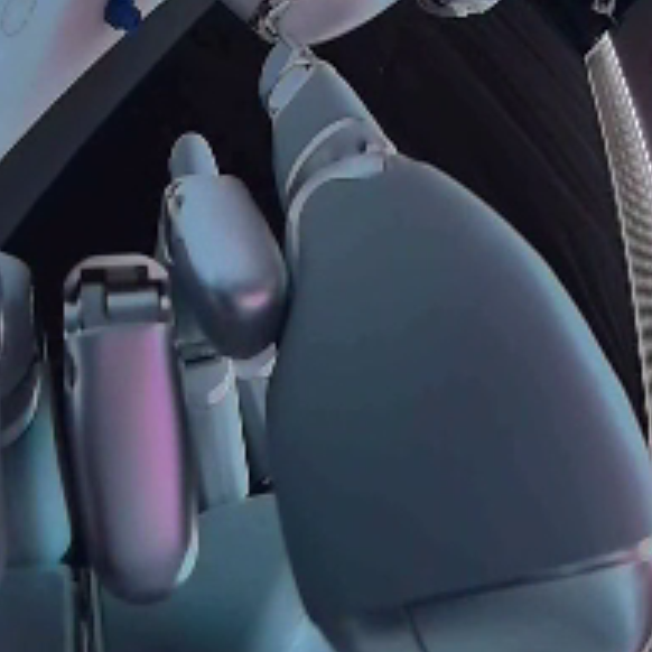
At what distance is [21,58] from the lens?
7.54 inches

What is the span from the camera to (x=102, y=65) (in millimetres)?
311

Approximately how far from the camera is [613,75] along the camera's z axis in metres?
2.64

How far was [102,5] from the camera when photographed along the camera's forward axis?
245 millimetres

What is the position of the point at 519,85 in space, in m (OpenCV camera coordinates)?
(0.973, -0.927, 1.981)

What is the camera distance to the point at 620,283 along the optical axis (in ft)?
6.46

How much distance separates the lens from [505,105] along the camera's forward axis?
1.82m

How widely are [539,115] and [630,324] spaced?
942mm

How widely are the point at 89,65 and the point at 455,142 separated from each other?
1.44 m

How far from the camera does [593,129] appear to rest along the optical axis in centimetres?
246.2

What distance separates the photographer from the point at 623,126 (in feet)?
8.02

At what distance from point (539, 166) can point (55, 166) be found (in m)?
1.95

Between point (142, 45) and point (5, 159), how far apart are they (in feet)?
0.63

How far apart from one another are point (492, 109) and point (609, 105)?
159.4 cm

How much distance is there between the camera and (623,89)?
250.5 centimetres

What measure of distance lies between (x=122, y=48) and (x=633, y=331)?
2.33m

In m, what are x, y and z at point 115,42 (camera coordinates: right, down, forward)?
(-0.168, -0.174, 0.301)

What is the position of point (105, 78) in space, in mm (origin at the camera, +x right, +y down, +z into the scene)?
(-193, -166, 337)
